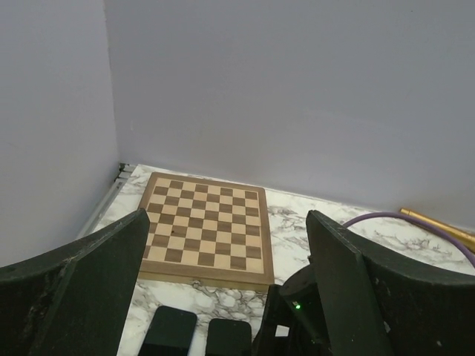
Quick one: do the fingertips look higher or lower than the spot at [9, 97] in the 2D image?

lower

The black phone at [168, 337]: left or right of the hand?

left

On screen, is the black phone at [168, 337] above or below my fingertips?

below

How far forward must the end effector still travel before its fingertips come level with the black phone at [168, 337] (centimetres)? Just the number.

1.9

